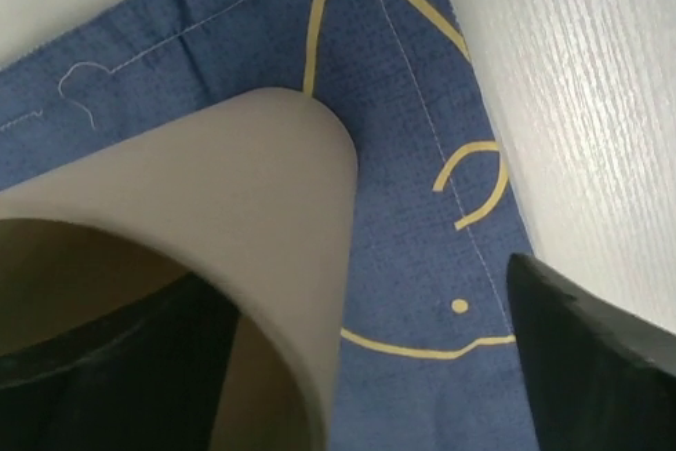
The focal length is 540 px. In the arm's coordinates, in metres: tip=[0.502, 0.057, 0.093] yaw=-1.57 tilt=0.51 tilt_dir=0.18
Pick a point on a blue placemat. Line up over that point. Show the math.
Blue placemat: pixel (323, 0)
Going straight down, the gripper lands at: (372, 261)
Error right in the image ≈ -0.024 m
Error up in the image ≈ 0.066 m
Image right, in the arm's axes = (cos(yaw), sin(yaw)) = (cos(-1.57), sin(-1.57)) = (0.001, -1.000)
Image up, in the arm's axes = (-sin(yaw), cos(yaw)) = (1.000, 0.001)
Move = error right × image right + error up × image up = -0.024 × (0.001, -1.000) + 0.066 × (1.000, 0.001) = (0.066, 0.024) m
New position = tip + move = (0.502, 0.057) + (0.066, 0.024) = (0.568, 0.081) m
Distance to move = √(0.066² + 0.024²) = 0.070 m
Already lined up (within 0.02 m)? 0.070 ≥ 0.02, so no
